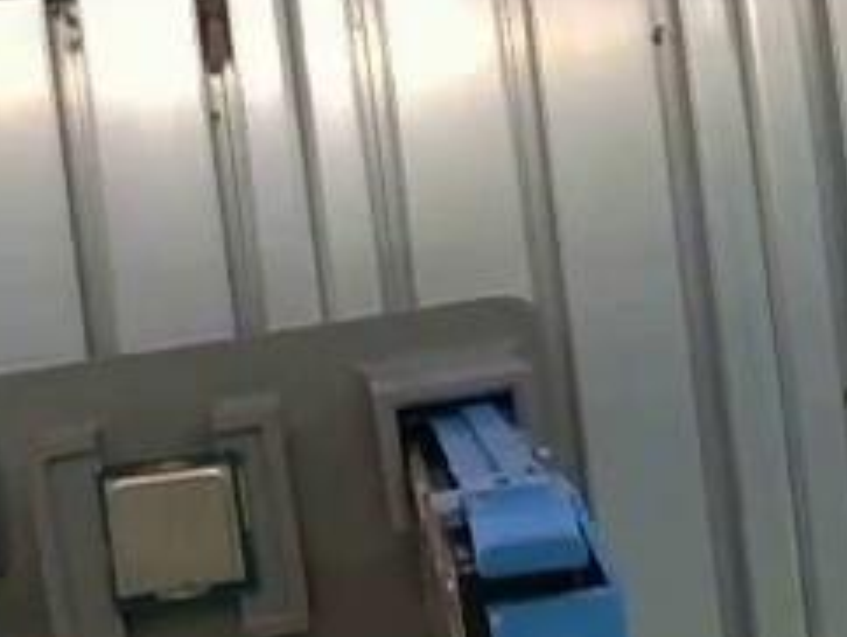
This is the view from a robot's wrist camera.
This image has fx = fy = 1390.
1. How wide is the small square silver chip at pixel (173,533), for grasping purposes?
3.2 centimetres
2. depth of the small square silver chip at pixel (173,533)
34.8 centimetres
